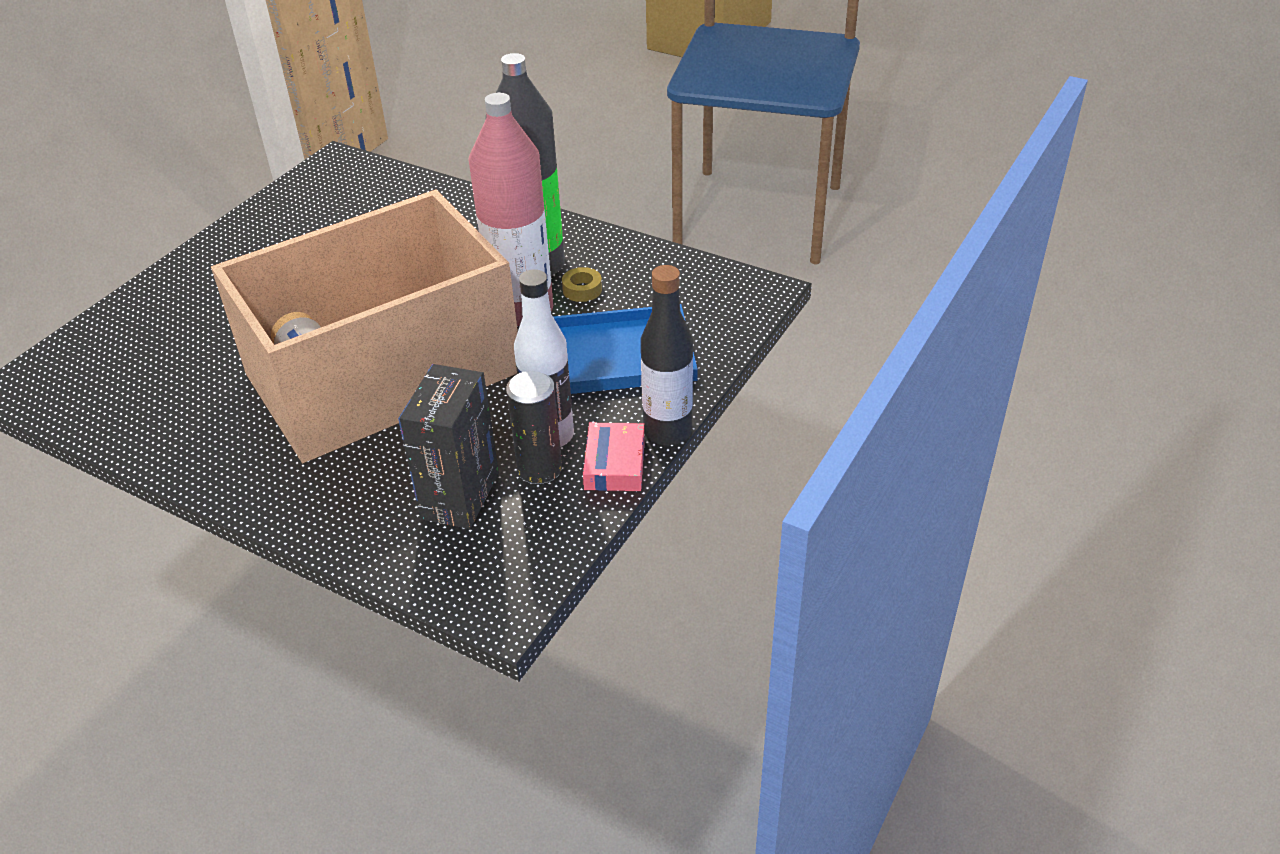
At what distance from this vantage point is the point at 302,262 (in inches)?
58.73

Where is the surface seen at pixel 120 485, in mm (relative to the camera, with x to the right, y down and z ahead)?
(-624, 70, 1435)

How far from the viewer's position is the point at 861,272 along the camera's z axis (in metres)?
3.166

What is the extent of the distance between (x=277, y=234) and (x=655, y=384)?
74.0 cm

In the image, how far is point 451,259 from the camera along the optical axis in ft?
5.180

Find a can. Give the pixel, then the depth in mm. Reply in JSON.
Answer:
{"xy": [534, 426], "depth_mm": 1325}

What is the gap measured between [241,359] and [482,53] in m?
2.909

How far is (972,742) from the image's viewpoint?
212.1 cm

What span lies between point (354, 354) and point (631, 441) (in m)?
0.336

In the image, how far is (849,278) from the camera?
3147 mm

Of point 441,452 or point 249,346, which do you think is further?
point 249,346

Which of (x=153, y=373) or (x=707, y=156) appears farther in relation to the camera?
(x=707, y=156)

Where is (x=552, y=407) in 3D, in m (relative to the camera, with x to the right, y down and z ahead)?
(-0.097, -0.022, 1.325)

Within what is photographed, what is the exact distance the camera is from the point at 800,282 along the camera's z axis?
1.668 meters

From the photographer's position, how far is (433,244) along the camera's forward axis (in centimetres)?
158.7

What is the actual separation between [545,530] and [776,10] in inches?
137.78

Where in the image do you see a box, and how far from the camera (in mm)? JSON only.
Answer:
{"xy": [614, 456], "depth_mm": 1385}

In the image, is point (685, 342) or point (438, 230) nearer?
point (685, 342)

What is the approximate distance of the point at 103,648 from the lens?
232.2 centimetres
